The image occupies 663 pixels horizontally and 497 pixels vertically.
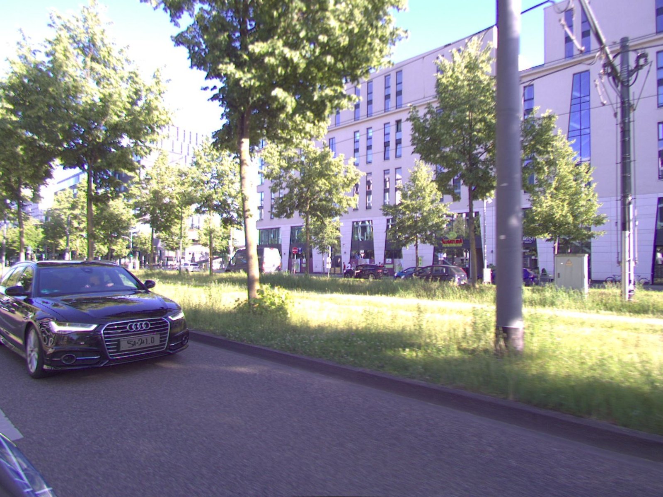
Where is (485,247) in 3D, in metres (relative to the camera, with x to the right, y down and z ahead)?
(15.64, -0.14, 41.74)

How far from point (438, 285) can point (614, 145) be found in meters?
28.1

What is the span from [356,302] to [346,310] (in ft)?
10.8

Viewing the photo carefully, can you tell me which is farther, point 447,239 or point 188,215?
point 447,239

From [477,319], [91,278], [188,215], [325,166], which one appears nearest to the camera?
[91,278]

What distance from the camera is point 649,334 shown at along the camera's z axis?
7475mm

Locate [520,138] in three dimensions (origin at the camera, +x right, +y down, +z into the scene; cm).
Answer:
(234, -132, 506)

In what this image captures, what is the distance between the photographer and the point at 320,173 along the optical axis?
22.4 metres

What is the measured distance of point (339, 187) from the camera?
2375 cm

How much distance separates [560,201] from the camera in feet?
80.2

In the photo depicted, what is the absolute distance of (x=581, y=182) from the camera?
81.8 ft

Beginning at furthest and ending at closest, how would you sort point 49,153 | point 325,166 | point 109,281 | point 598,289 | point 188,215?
1. point 188,215
2. point 325,166
3. point 49,153
4. point 598,289
5. point 109,281

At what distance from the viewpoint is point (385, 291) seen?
1688cm

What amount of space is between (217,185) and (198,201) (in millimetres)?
1931

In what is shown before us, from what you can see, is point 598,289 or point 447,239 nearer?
point 598,289

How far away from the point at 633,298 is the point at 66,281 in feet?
50.2

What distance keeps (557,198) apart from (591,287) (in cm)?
1247

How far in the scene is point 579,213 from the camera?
24.4 meters

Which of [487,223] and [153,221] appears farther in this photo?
[487,223]

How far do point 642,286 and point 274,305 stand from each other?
12453 mm

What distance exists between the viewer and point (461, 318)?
31.1 feet

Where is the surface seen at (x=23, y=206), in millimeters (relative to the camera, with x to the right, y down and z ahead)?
(-16352, -2176, 22285)

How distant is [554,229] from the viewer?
25.2 metres
